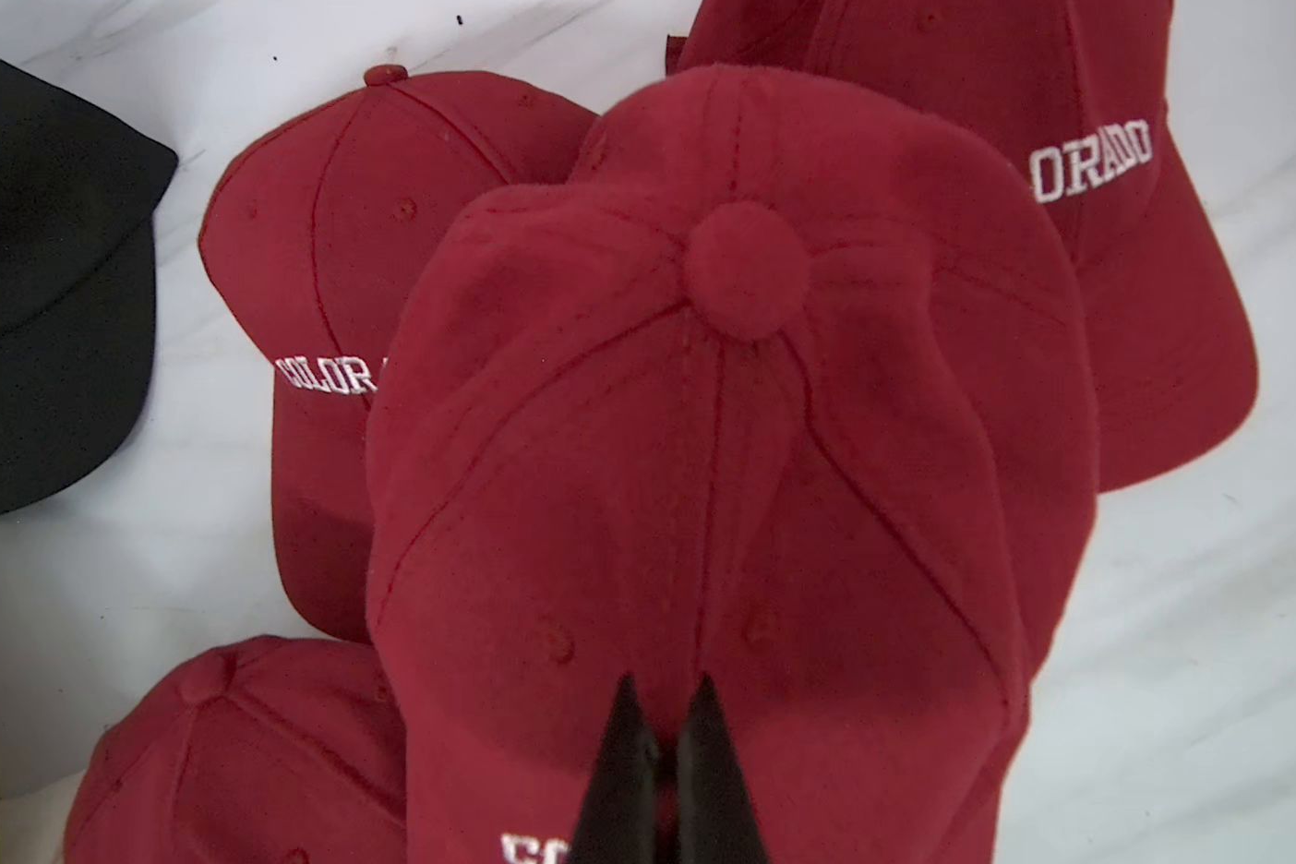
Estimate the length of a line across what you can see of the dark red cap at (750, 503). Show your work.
Real span: about 12.6 cm
Endpoints: (375, 503), (1095, 503)
Span in pixels = 1095 - 375 = 720 px
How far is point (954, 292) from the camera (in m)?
0.106
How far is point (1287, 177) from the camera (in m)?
0.261
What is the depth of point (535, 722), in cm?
9.2
